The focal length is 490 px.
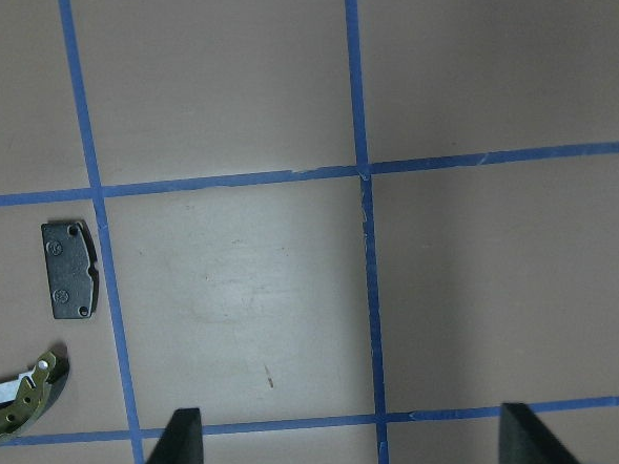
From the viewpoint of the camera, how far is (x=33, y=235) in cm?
44.6

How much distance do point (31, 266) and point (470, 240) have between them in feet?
1.321

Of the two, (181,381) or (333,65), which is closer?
(333,65)

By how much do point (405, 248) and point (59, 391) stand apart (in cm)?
35.4

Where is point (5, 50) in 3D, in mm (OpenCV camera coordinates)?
(-261, -156, 420)

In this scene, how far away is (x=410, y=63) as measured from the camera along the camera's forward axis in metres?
0.413

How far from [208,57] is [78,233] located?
0.194m

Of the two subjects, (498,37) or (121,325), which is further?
(121,325)

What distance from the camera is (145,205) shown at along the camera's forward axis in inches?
17.27

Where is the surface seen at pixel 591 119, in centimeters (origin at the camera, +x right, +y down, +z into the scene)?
(24.0, -9.6, 41.6)

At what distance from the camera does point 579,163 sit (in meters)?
0.423

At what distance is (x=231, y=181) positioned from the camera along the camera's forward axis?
17.04 inches

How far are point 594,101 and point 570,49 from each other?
48mm

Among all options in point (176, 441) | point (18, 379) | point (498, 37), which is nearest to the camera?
point (176, 441)

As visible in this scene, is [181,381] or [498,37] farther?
[181,381]

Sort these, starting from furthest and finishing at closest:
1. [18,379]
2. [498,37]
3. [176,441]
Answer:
[18,379]
[498,37]
[176,441]

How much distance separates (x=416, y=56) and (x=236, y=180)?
0.186 metres

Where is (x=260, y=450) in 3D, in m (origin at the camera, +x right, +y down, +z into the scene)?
(-0.049, 0.216, 0.475)

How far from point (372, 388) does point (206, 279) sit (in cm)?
18.8

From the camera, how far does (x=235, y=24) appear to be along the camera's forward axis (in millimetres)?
412

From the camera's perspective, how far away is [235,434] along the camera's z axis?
47.3 cm

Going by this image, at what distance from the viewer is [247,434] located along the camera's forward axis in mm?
473

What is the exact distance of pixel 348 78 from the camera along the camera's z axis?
0.416 meters
